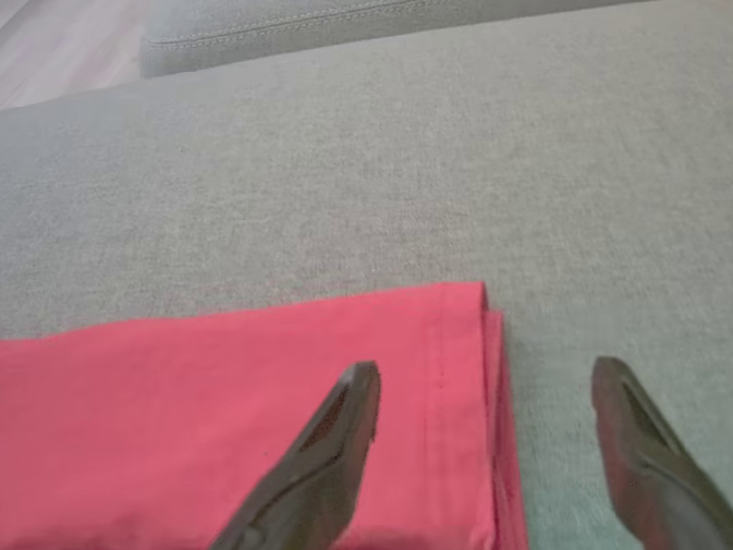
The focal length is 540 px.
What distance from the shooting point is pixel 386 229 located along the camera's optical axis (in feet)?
0.741

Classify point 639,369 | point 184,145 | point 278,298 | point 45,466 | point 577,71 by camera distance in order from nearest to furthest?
point 639,369 < point 45,466 < point 278,298 < point 577,71 < point 184,145

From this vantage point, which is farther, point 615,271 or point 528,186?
point 528,186

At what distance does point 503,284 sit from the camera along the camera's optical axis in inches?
7.61

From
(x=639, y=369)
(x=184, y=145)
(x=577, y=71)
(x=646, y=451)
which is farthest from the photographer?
(x=184, y=145)

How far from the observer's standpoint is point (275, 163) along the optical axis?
275mm

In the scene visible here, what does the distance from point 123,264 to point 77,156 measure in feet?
0.368

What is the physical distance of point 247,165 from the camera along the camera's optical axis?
280mm

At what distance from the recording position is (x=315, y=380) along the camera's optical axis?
0.168 metres

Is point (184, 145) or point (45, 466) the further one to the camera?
point (184, 145)

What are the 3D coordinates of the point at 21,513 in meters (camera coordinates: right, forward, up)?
(-0.099, 0.167, -0.069)

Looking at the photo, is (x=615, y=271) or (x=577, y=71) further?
(x=577, y=71)

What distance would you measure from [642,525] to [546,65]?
27.2 cm

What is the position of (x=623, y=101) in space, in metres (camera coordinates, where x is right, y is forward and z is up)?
(0.124, 0.250, 0.085)

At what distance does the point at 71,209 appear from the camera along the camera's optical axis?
11.44 inches

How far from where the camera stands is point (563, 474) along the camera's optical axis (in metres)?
0.146

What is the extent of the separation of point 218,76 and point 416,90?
0.464ft

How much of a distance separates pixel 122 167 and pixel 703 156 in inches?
11.03

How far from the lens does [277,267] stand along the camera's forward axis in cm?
22.6

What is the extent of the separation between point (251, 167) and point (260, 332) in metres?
0.117

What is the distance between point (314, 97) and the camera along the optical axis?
0.316m

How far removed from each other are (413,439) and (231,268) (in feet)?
0.389

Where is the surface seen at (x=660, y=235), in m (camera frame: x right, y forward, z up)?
(0.111, 0.190, 0.016)
